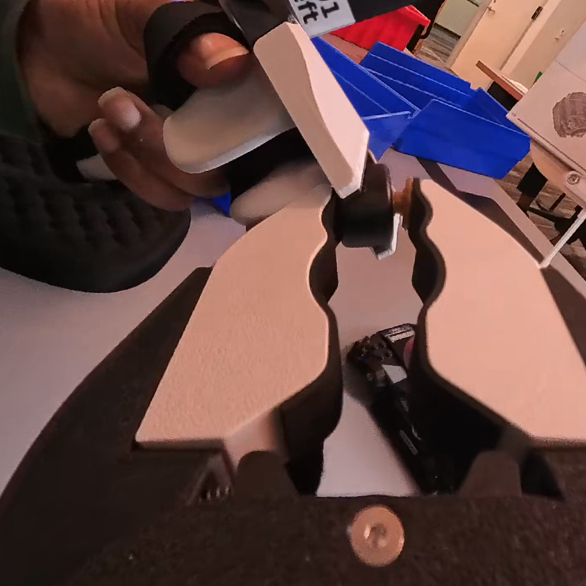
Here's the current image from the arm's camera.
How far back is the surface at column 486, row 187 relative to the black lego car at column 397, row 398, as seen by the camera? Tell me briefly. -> About 41.4 cm.
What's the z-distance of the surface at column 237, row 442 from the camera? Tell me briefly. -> Its depth is about 7.0 cm.
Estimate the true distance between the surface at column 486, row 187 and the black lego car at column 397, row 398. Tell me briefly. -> About 55.5 cm.
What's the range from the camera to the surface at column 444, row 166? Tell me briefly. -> 70.8 cm or so.
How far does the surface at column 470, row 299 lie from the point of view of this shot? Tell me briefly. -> Maybe 8.3 cm.
